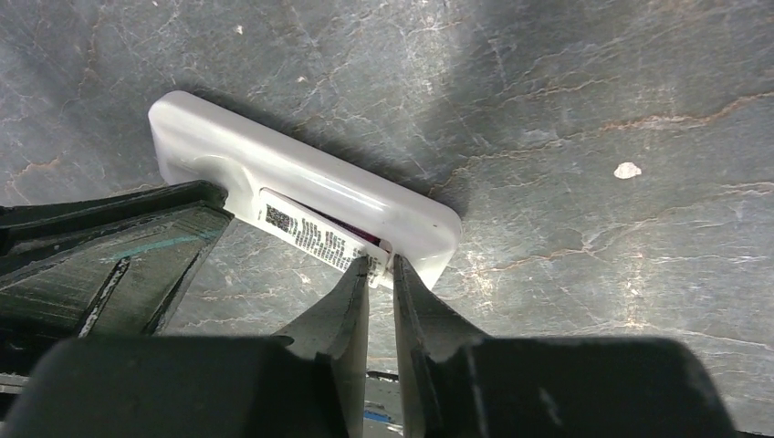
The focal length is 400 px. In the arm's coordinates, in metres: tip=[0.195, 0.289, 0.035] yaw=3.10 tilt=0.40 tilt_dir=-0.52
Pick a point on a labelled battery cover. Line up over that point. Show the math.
Labelled battery cover: at (314, 235)
Spot straight below the gripper: (403, 221)
Offset right in the image: about -0.027 m
Offset up in the image: about 0.006 m (measured parallel to the ground, though from here the point appears below the landing spot)
Image right, in the arm's axes = (cos(yaw), sin(yaw)) = (cos(3.10), sin(3.10)) = (-0.999, 0.042)
Image up, in the arm's axes = (-sin(yaw), cos(yaw)) = (-0.042, -0.999)
Move = offset right * image right + offset up * image up = -0.027 * (-0.999, 0.042) + 0.006 * (-0.042, -0.999) = (0.027, -0.007) m
Target = tip + move = (0.195, 0.289) + (0.027, -0.007) = (0.222, 0.282) m
Distance to move = sqrt(0.027^2 + (-0.007)^2) = 0.028 m
Lined up already (within 0.02 m)? 0.028 >= 0.02, so no
